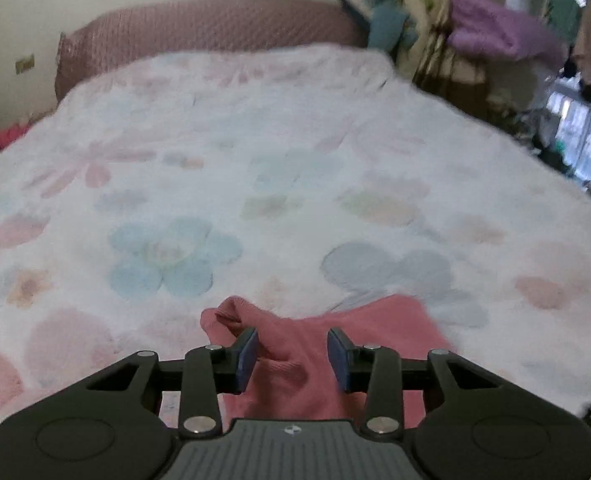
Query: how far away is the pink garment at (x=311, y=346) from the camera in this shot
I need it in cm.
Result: 17.9 centimeters
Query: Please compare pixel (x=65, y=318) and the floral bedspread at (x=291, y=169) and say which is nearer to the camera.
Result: pixel (x=65, y=318)
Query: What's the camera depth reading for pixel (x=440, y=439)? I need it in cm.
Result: 4.8 centimeters
